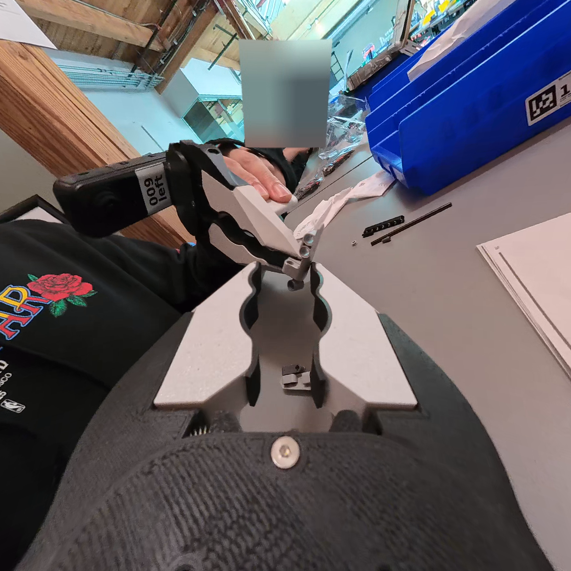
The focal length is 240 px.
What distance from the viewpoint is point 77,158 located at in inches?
26.40

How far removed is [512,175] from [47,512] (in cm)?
50.8

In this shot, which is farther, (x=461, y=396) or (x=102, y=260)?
(x=102, y=260)

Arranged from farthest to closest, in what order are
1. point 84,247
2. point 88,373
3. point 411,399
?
point 84,247 > point 88,373 > point 411,399

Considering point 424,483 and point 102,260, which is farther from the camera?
point 102,260

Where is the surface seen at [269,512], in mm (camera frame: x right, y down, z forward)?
(-3, 40, 42)

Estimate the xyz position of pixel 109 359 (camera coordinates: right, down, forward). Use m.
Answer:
(-0.191, 0.081, 0.260)

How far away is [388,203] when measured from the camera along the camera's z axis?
0.37 metres

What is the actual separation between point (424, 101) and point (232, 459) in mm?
547

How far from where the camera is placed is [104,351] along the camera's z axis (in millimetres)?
260

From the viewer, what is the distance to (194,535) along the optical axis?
1.56 inches

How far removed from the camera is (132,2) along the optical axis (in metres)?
3.16

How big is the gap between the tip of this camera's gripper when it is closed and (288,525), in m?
0.12

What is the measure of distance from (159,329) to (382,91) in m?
0.79

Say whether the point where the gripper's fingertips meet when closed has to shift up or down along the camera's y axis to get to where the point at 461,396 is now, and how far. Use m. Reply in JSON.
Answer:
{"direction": "down", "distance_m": 0.044}

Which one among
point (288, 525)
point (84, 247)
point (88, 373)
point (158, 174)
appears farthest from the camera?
point (84, 247)

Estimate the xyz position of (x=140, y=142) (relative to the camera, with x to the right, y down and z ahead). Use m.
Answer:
(-2.125, -2.099, 3.519)

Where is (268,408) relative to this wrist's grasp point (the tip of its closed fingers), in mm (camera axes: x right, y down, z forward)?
(-16, 132, 76)

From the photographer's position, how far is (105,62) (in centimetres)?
342.5

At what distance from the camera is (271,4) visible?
436.2 cm

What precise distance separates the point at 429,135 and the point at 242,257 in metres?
0.26

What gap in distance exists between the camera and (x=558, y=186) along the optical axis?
203mm

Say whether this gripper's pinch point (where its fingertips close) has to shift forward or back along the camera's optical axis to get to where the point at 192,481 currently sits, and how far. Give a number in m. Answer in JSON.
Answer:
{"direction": "back", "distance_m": 0.107}

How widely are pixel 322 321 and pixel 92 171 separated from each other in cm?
20.5

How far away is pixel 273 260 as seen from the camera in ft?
0.56

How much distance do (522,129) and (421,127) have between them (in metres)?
0.11
